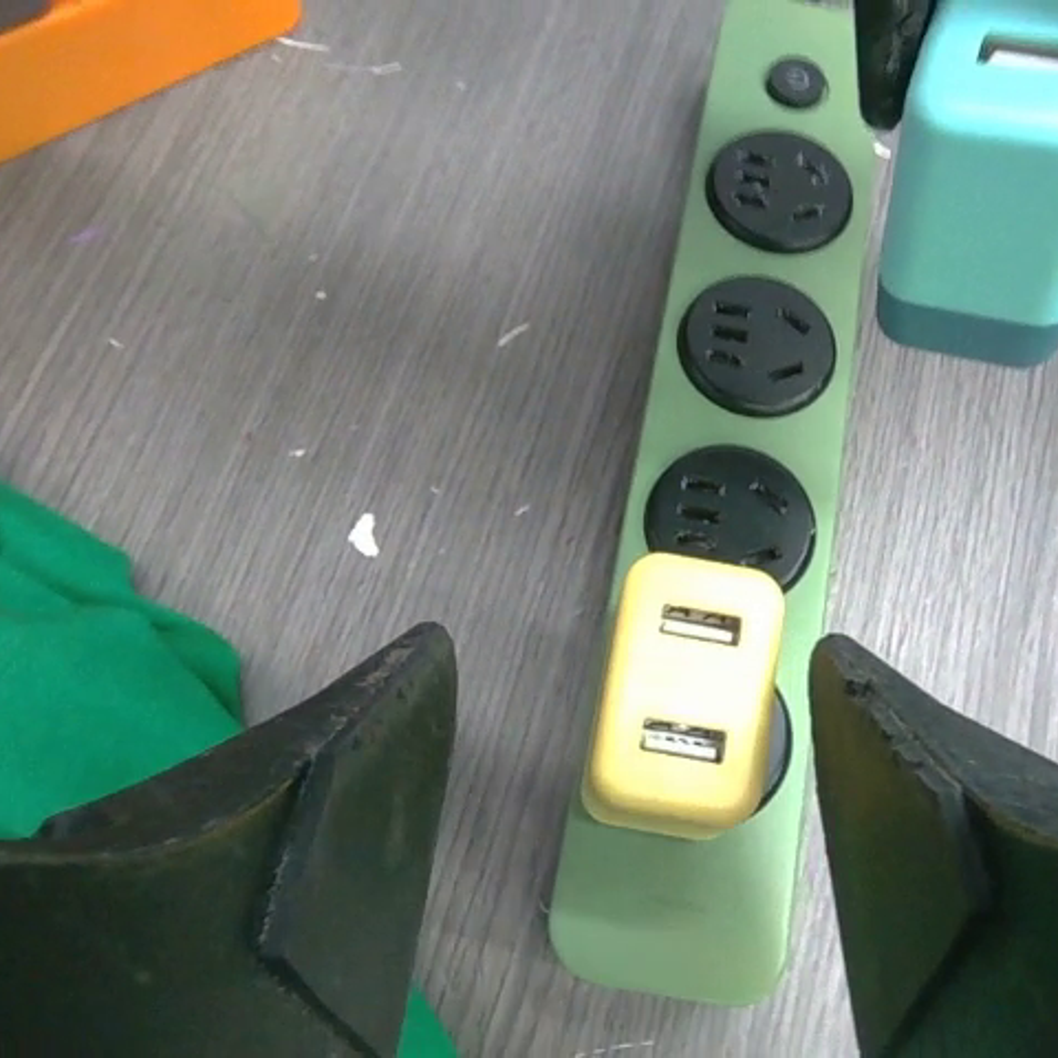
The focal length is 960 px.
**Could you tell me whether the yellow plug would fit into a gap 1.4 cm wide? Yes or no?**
No

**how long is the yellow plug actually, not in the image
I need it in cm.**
4.1 cm

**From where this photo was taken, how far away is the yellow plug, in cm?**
14.2 cm

